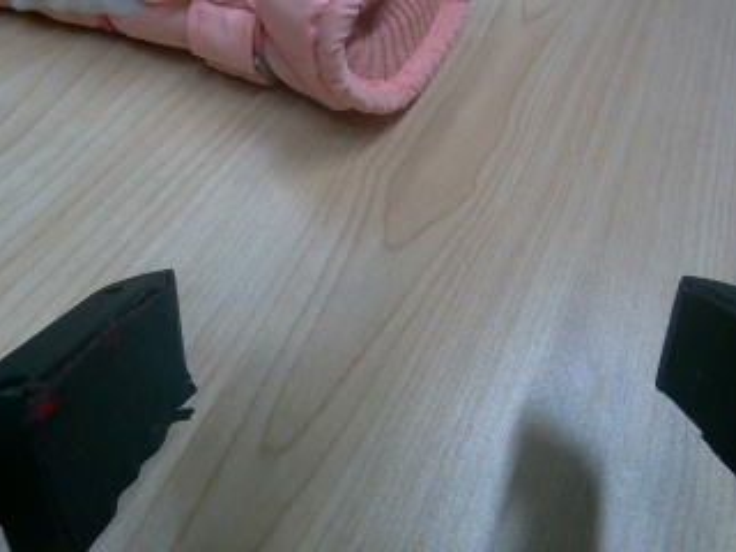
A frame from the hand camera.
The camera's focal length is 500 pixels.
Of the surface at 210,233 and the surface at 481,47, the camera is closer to the surface at 210,233.
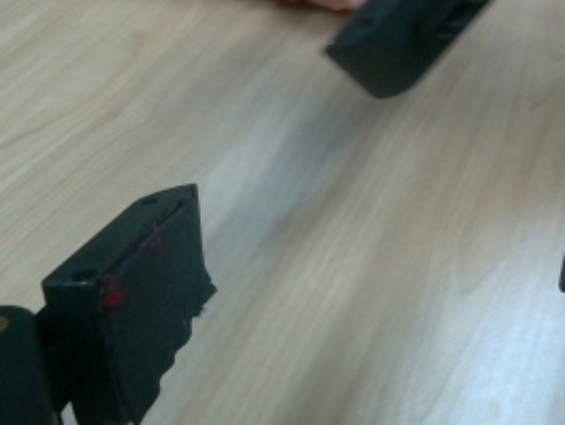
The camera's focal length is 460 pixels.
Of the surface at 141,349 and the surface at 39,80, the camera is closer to the surface at 141,349.
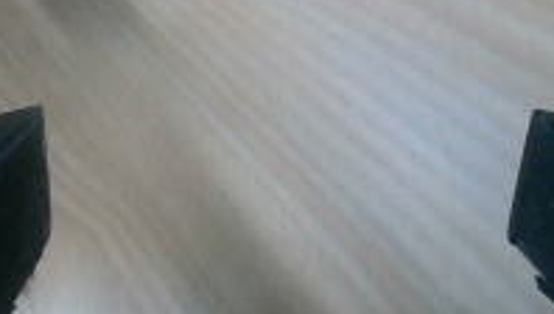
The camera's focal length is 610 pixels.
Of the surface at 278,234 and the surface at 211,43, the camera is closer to the surface at 278,234.
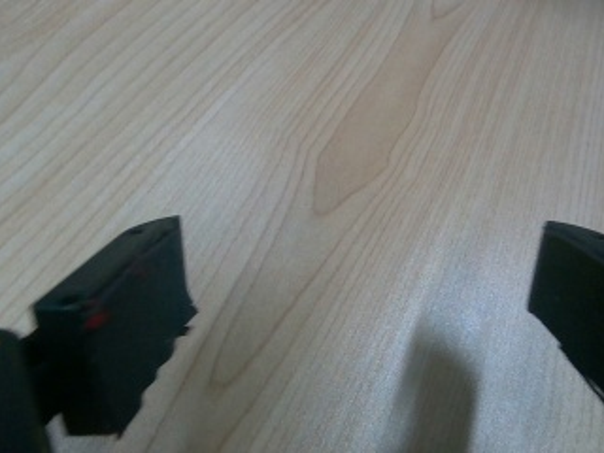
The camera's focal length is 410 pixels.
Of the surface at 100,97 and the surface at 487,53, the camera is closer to the surface at 100,97.
